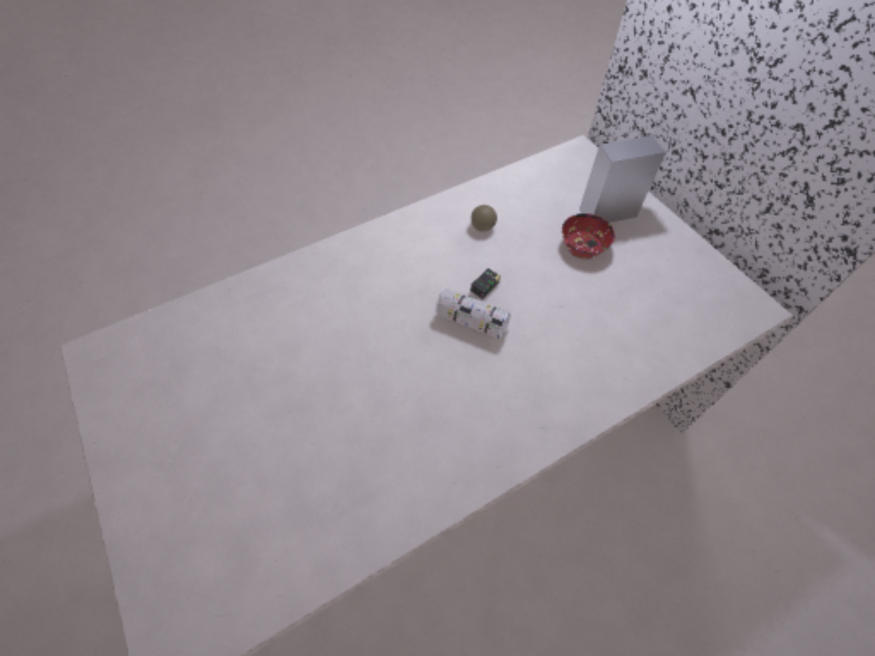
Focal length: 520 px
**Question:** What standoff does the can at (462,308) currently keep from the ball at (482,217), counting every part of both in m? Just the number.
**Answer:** 0.181

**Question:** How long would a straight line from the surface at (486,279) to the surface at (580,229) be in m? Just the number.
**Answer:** 0.256

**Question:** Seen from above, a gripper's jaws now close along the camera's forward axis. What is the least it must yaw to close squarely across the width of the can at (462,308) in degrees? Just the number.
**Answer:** 25

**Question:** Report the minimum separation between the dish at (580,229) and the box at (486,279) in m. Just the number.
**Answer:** 0.155

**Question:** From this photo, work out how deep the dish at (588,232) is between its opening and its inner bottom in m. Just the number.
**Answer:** 0.037

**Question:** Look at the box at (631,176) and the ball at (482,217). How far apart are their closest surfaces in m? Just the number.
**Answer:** 0.196

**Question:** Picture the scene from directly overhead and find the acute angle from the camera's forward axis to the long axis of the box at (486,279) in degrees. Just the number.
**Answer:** 40

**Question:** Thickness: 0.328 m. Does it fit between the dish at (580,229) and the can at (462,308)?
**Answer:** No.

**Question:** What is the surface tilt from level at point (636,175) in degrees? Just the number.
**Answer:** 90

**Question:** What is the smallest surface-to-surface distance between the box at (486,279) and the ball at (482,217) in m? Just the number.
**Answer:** 0.103

